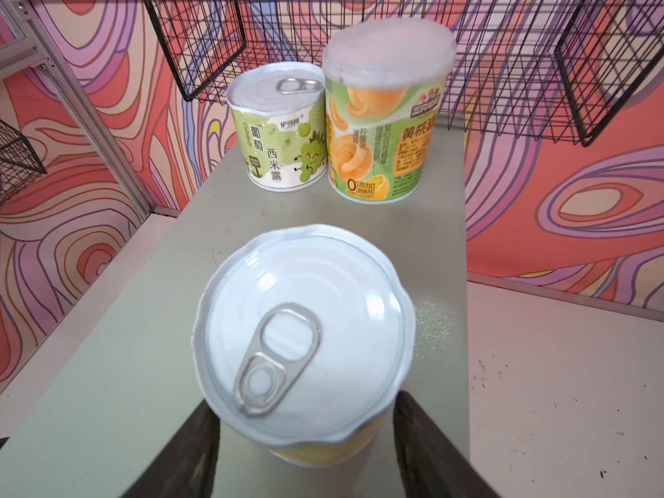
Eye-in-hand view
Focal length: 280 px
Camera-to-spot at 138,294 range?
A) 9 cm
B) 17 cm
B
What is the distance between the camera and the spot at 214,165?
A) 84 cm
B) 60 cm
B
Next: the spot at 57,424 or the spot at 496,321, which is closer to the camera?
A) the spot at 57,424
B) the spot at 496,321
A
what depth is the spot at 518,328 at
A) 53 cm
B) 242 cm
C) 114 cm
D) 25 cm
A
